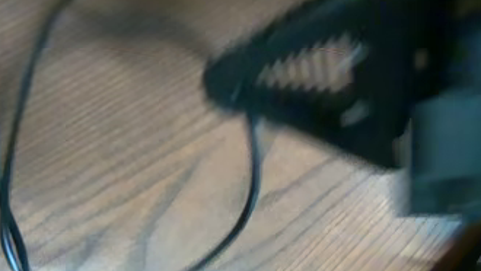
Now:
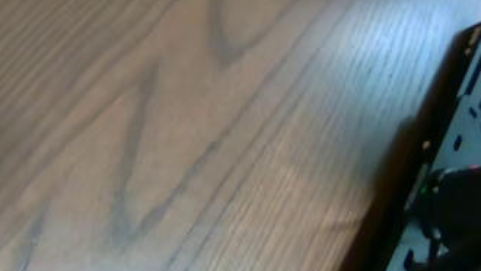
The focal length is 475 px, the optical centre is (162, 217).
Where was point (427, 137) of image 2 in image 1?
out of view
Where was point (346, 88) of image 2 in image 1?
hidden
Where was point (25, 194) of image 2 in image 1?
[186, 147]
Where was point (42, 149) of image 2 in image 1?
[207, 119]
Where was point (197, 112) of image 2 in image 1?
hidden
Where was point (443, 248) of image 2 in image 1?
out of view
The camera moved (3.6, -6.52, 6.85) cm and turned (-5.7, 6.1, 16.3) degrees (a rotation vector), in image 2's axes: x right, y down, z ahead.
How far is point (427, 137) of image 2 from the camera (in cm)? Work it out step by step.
Match in image 1: out of view, so can't triangulate
Depth by eye ≈ 38.6 cm
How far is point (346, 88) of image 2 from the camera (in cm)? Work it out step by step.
Match in image 1: hidden, so can't triangulate
Depth by eye ≈ 35.9 cm
